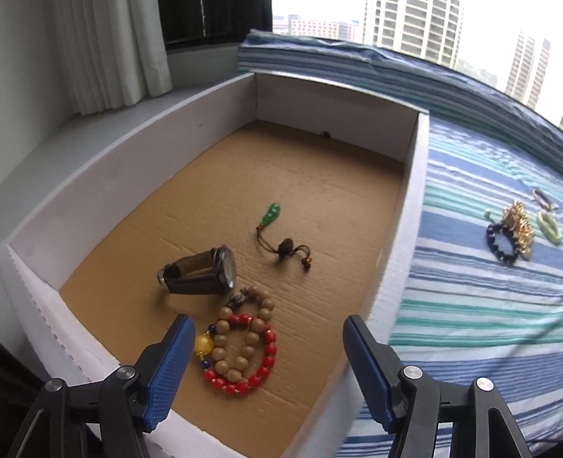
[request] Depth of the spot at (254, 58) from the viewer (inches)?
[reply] 22.9in
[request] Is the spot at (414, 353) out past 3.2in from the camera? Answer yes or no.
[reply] yes
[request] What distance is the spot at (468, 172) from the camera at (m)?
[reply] 0.411m
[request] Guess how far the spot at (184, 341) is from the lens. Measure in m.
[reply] 0.093m
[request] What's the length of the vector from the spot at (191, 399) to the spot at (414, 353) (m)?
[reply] 0.193m
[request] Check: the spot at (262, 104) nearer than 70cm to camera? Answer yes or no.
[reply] yes
